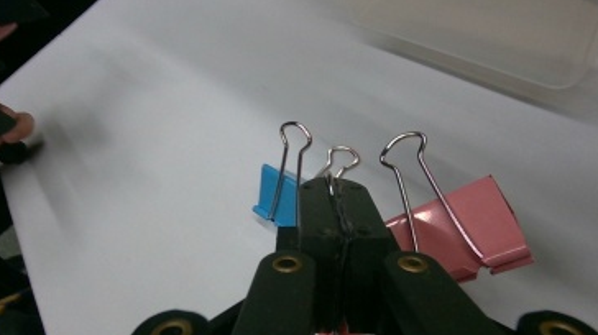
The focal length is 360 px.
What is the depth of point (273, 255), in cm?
7.4
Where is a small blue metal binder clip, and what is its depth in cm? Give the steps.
Location: (275, 207)
Endpoints: (262, 169), (299, 176)
Apparent size = √((299 − 262)² + (176 − 169)²) = 38 px
True size ≈ 1.8 cm
Distance from the camera = focal length × true size ÷ apparent size = 360 × 1.8 ÷ 38 = 17.1 cm
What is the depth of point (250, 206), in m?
0.193
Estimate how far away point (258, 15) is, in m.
0.283
